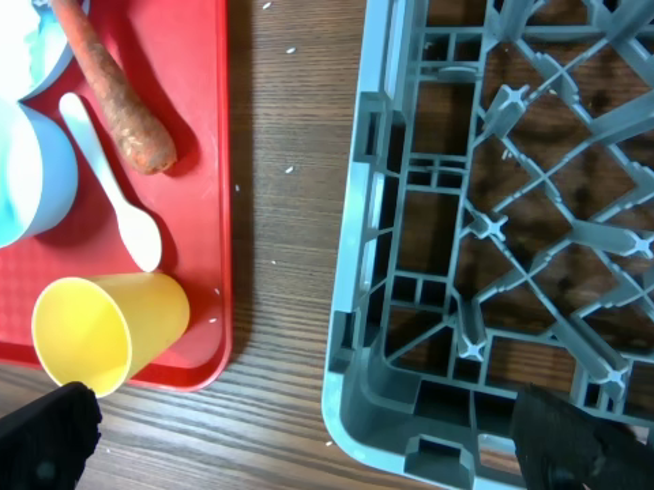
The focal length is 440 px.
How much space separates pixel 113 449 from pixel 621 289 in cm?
39.6

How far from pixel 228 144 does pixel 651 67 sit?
9.49 inches

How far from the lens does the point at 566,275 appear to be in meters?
0.26

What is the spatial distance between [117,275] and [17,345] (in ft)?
0.60

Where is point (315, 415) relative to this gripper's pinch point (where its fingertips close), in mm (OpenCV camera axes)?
(-3, 88, 223)

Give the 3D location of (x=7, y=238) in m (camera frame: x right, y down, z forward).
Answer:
(-0.259, -0.005, 0.342)

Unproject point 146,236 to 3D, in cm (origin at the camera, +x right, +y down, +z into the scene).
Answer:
(-13.7, -0.7, 32.7)

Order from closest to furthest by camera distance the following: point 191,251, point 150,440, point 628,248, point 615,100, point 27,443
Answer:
point 27,443 → point 628,248 → point 615,100 → point 191,251 → point 150,440

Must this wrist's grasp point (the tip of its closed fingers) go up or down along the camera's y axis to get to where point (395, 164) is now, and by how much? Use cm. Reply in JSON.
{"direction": "up", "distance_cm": 8.3}

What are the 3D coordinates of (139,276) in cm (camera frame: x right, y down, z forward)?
(-13.1, 2.2, 30.2)

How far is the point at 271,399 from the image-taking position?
32.6cm

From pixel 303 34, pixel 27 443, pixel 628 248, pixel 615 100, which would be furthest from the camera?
pixel 303 34

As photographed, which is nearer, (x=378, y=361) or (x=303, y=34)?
(x=378, y=361)

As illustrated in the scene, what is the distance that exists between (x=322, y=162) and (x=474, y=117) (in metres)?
0.10

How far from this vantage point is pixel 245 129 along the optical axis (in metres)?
0.31

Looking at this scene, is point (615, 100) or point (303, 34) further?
point (303, 34)

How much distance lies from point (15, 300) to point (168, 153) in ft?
0.73

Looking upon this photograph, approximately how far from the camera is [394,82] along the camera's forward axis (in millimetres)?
207

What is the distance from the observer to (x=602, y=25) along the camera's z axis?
0.23 meters

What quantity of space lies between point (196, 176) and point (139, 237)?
0.07 metres

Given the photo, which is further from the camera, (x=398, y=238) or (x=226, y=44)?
(x=226, y=44)

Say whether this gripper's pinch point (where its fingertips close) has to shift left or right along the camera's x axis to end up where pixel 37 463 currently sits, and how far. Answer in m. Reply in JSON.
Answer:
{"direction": "left", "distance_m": 0.045}

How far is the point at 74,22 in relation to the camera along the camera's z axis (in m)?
0.29

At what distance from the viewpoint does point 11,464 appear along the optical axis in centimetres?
6.7

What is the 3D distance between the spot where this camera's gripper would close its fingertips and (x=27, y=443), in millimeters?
50

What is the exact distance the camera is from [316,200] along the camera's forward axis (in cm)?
30.0

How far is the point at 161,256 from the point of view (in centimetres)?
33.0
